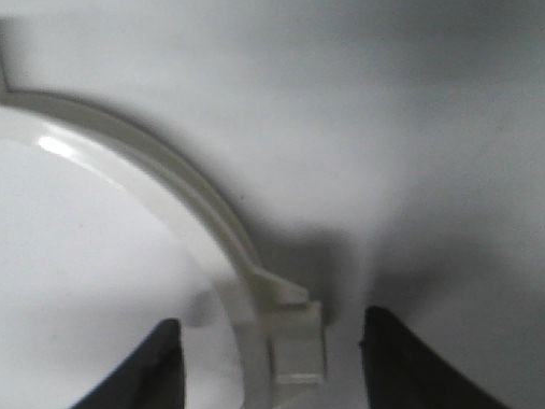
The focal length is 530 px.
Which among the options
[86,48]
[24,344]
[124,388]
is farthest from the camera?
[24,344]

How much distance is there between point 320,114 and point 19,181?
7.2 centimetres

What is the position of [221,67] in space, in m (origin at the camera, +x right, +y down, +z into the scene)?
(-0.011, -0.029, 0.112)

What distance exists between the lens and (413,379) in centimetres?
9.9

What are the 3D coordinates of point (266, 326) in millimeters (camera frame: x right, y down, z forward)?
(-1, 26, 114)

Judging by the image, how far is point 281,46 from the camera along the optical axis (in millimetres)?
109

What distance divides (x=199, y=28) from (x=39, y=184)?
0.052 m

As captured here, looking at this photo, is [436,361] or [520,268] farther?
[520,268]

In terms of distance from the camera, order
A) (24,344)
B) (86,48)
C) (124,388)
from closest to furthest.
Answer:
(124,388)
(86,48)
(24,344)

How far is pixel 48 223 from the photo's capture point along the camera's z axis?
0.416 feet

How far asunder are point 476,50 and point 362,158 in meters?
0.030

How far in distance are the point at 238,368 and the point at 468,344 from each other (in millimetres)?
56

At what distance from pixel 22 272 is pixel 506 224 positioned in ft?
0.375

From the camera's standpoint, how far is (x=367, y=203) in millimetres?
117

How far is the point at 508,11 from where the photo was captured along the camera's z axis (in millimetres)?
103

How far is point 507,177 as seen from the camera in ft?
0.369

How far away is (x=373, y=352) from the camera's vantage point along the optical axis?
0.113m

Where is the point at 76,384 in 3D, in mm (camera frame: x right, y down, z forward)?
(-32, 29, 86)

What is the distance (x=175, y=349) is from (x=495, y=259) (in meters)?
0.072

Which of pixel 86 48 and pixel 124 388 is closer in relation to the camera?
pixel 124 388

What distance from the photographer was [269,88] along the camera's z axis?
0.112 m

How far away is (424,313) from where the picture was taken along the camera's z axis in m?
0.123

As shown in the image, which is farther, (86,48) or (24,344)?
(24,344)
